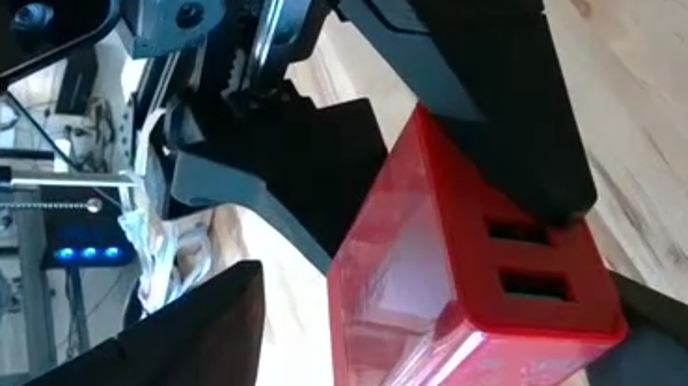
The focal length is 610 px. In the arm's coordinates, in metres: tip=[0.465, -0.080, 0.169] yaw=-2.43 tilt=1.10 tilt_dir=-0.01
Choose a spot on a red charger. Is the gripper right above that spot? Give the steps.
Red charger: at (476, 312)
Going straight down, the gripper lands at: (430, 298)
Error right in the picture ≈ 0.028 m
Error up in the picture ≈ -0.004 m
Picture right, in the arm's axes = (cos(yaw), sin(yaw)) = (cos(-2.43), sin(-2.43)) = (-0.757, -0.653)
Picture up, in the arm's axes = (-sin(yaw), cos(yaw)) = (0.653, -0.757)
Move = error right × picture right + error up × picture up = 0.028 × (-0.757, -0.653) + (-0.004) × (0.653, -0.757) = (-0.024, -0.015) m
Target = tip + move = (0.465, -0.080) + (-0.024, -0.015) = (0.441, -0.095) m
Length of the move = √((-0.024)² + (-0.015)²) = 0.028 m
Lined up (within 0.02 m)? 0.028 ≥ 0.02, so no
